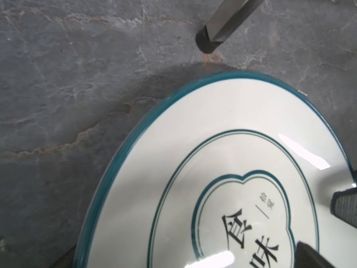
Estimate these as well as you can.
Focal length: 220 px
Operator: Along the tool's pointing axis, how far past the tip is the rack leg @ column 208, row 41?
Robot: ~9.3 centimeters
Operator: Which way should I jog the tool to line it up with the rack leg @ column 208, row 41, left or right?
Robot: right
